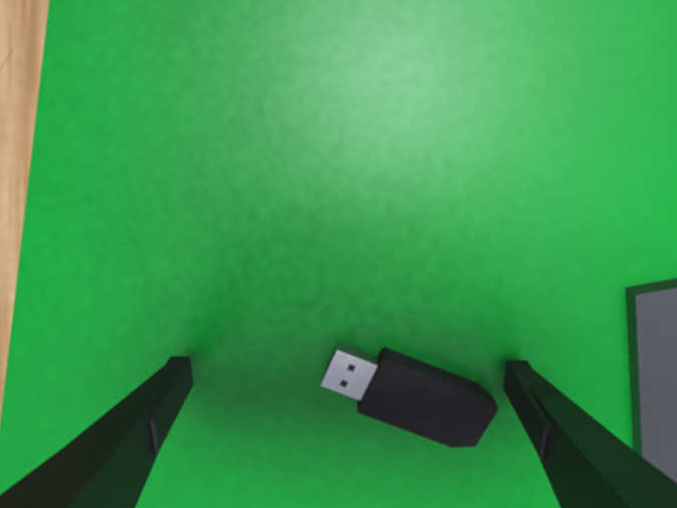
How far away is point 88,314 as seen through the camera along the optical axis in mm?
132

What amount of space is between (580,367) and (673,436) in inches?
1.21

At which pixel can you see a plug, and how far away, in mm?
(411, 394), 126 mm

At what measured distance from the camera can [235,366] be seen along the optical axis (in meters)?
0.135

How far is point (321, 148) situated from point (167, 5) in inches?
1.79

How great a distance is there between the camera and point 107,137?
4.55 inches

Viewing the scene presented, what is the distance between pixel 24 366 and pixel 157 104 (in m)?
0.088

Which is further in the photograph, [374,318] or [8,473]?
[8,473]

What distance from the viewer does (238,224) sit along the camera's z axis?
0.397 feet

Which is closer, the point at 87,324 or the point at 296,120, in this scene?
the point at 296,120

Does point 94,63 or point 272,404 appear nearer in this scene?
point 94,63

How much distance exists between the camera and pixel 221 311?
12.9cm

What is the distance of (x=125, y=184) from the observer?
0.119 m

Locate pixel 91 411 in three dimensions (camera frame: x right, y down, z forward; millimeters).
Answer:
(-74, 47, 143)

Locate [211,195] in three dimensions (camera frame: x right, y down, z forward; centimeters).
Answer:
(-3.2, -1.4, 11.9)

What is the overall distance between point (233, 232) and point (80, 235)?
40mm

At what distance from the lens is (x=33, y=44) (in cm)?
11.1

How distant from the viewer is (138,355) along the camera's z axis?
5.33 inches
